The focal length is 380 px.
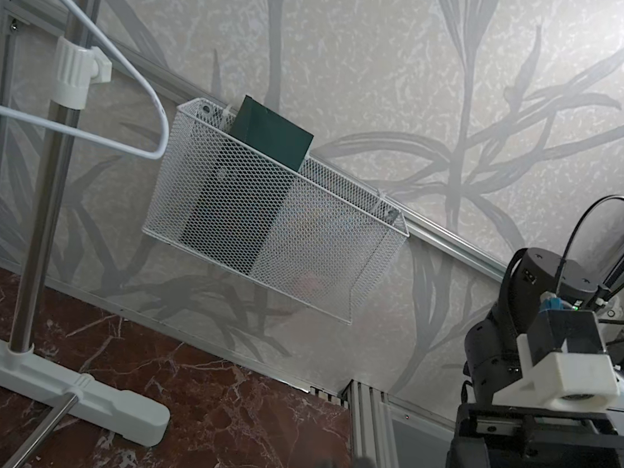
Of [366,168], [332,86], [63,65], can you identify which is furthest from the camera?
[366,168]

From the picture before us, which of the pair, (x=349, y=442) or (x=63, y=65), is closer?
(x=63, y=65)

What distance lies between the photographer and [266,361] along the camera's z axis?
2.595 ft

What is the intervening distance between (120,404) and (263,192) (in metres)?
0.32

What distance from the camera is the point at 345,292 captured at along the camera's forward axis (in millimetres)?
625

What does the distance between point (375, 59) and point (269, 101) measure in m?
0.17

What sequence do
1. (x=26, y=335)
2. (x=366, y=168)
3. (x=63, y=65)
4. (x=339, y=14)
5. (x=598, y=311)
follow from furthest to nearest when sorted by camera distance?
1. (x=366, y=168)
2. (x=339, y=14)
3. (x=26, y=335)
4. (x=63, y=65)
5. (x=598, y=311)

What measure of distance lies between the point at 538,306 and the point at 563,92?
44.2cm

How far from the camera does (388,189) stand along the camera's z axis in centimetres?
63.4

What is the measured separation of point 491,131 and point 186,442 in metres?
0.64

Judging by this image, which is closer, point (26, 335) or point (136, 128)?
point (26, 335)

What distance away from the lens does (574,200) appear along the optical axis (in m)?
0.62

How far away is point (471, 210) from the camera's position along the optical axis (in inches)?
25.15

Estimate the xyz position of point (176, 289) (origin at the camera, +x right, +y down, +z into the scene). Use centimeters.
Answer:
(-25.2, 10.0, 73.5)

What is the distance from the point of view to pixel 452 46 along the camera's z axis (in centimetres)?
55.1

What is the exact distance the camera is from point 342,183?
607 mm

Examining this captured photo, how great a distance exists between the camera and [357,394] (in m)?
0.77

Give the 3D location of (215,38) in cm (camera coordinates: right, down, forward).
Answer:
(-13.3, -25.7, 57.2)

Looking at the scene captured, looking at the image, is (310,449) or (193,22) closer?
(193,22)

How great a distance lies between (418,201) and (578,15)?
1.076ft

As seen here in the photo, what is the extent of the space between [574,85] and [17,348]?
32.77 inches

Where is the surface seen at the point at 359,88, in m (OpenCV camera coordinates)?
(0.075, -0.204, 0.581)

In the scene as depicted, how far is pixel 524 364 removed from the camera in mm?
211
